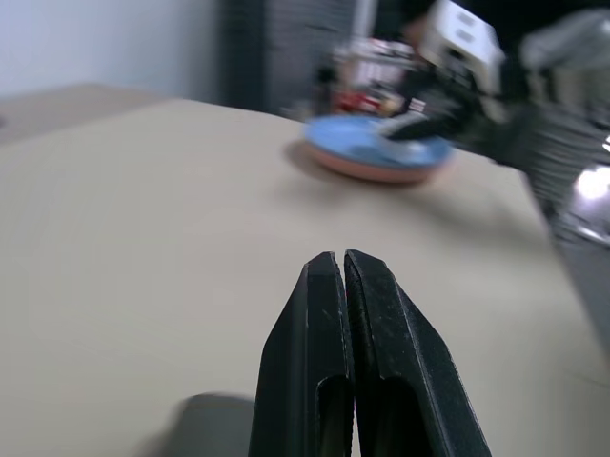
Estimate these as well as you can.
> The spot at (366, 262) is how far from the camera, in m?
Around 0.085 m.
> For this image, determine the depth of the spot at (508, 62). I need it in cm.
It's 33.3 cm away.
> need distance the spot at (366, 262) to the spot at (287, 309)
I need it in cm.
About 2.2 cm.
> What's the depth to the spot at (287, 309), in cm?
I'd say 7.5 cm.
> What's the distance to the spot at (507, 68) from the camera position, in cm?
It's roughly 33.2 cm from the lens.
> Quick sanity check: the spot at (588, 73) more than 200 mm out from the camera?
yes
